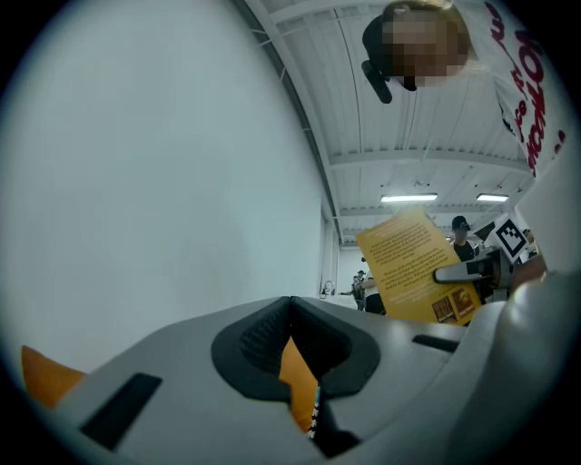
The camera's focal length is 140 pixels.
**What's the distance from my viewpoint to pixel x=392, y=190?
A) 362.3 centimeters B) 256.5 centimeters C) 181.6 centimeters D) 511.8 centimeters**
B) 256.5 centimeters

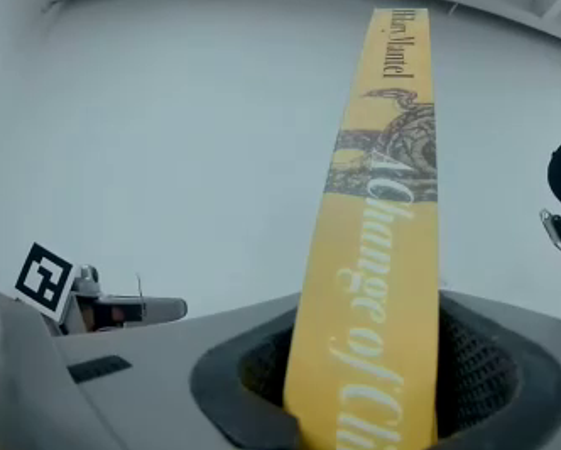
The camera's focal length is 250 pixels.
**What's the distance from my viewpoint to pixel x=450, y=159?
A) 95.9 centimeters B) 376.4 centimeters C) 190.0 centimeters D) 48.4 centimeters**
A) 95.9 centimeters

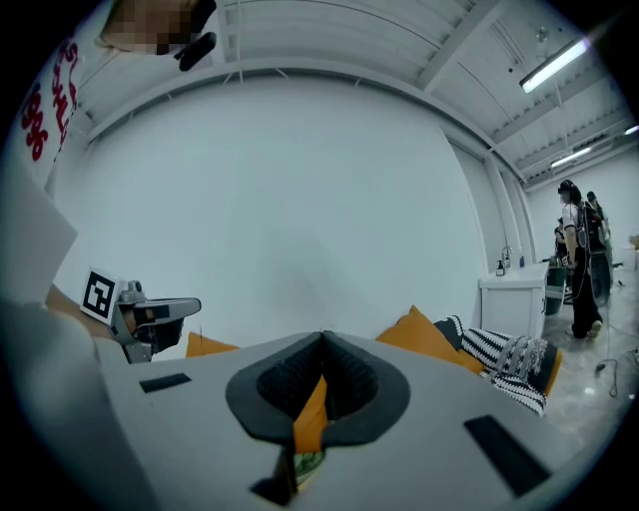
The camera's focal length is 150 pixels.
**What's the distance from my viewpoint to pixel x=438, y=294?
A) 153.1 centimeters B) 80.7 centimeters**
B) 80.7 centimeters

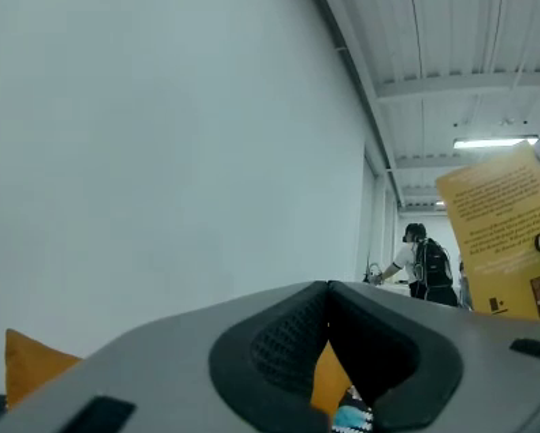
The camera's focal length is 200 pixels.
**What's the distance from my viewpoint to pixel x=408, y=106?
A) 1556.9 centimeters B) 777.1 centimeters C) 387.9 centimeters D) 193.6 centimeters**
D) 193.6 centimeters

